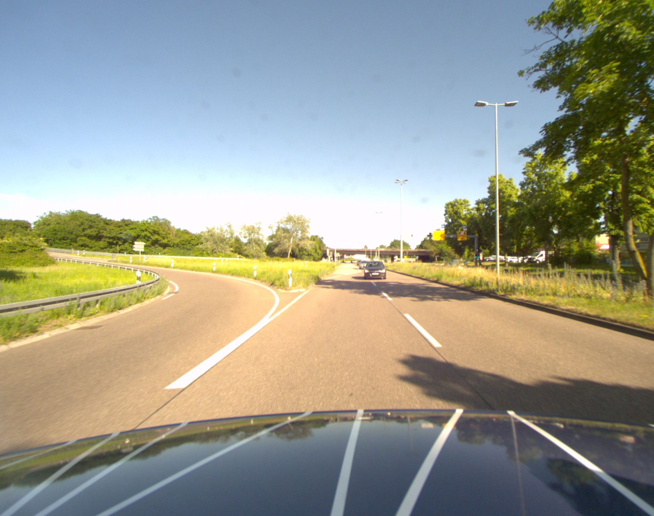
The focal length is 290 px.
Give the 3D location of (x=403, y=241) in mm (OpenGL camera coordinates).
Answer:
(13760, 2944, -49705)

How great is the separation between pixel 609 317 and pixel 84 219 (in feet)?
349

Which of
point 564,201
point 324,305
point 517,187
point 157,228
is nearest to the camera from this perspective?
point 324,305

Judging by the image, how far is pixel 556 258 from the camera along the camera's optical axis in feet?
141

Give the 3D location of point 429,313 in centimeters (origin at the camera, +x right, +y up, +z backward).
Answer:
(316, -168, -853)

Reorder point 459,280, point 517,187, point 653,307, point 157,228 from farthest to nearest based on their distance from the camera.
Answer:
point 157,228, point 517,187, point 459,280, point 653,307

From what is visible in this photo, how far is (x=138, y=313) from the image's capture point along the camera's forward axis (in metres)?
11.6

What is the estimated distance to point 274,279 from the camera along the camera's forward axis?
2045 cm

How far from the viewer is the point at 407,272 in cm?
2789

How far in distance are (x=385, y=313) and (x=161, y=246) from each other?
78.9 meters

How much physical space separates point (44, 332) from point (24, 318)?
2.44ft

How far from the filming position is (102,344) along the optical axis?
7.19m

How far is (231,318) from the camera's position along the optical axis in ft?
30.9

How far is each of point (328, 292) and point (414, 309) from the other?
245 inches

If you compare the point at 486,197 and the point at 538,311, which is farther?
the point at 486,197

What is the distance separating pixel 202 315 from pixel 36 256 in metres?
40.6

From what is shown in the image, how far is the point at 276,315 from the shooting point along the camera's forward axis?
30.7ft

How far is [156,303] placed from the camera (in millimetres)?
14339

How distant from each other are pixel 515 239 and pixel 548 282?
125 ft

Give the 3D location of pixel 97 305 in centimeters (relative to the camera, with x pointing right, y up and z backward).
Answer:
(-738, -159, -1053)

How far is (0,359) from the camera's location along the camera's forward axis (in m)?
6.44

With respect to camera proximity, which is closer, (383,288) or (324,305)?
(324,305)

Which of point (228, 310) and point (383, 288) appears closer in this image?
point (228, 310)
